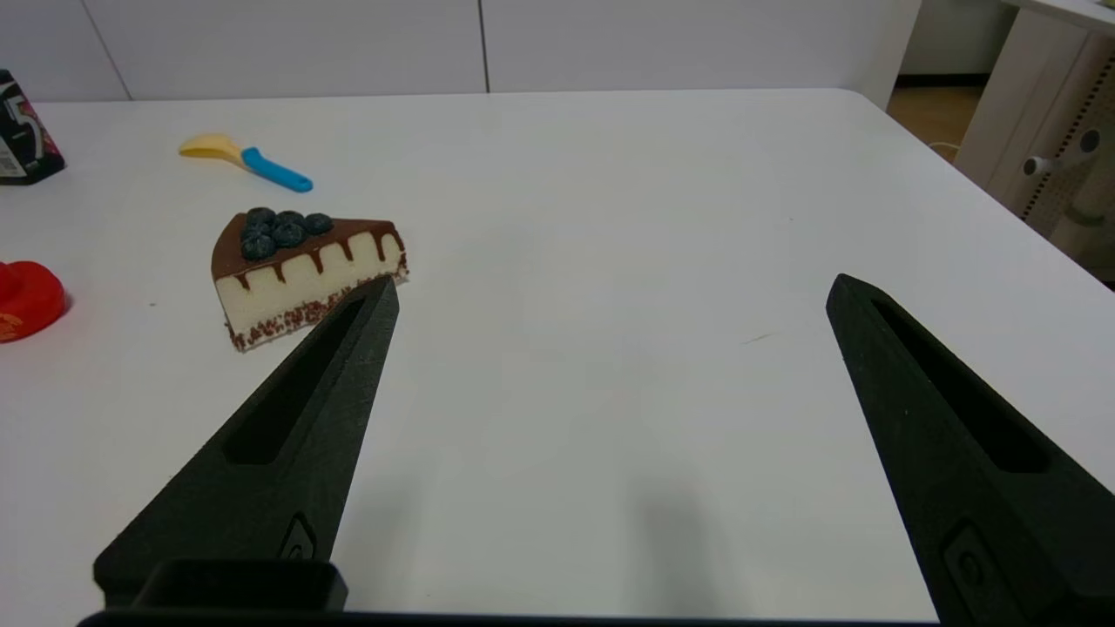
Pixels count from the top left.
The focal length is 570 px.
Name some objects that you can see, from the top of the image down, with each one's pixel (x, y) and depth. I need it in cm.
- blue and yellow spoon: [213, 145]; 49.4 cm
- chocolate cake slice: [273, 275]; 28.3 cm
- red plastic object: [32, 298]; 30.2 cm

